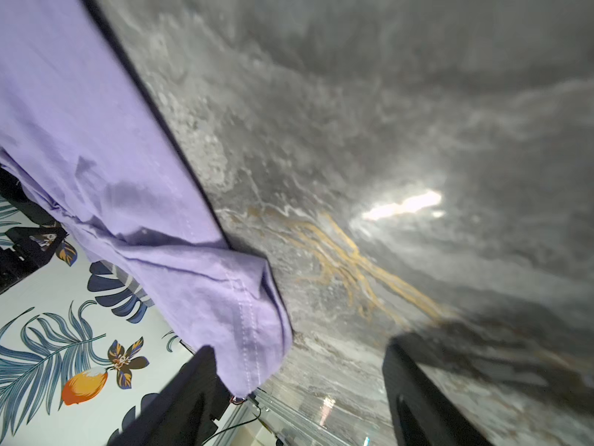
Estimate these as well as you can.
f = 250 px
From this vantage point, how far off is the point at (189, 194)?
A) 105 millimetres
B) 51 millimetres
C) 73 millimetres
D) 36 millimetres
A
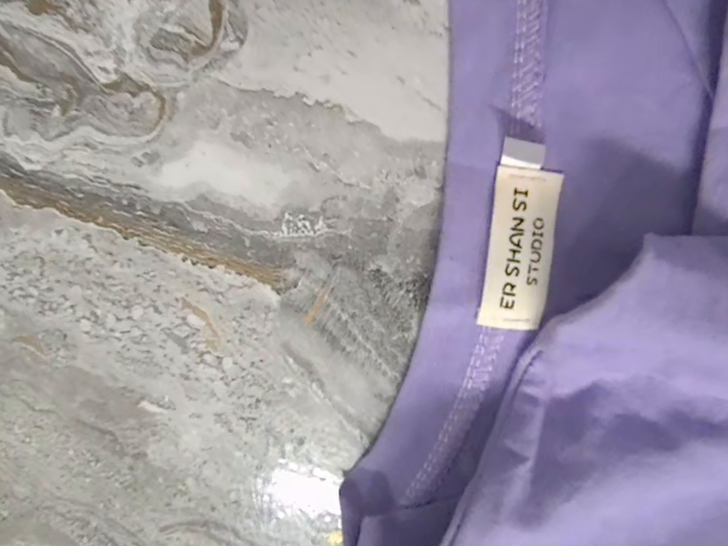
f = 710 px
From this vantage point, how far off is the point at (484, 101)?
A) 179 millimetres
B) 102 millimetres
A
